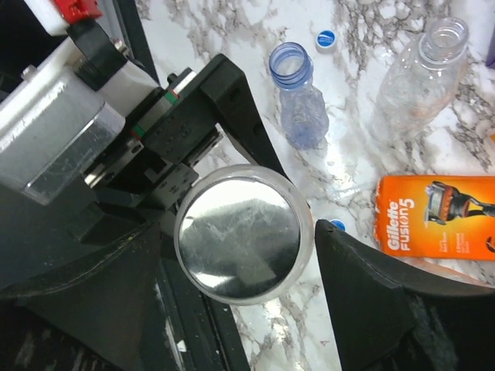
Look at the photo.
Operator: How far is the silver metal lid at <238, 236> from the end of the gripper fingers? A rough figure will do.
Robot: 2 cm
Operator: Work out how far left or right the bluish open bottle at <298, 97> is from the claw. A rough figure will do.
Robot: right by 5 cm
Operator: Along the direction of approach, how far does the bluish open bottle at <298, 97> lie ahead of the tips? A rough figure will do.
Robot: 14 cm
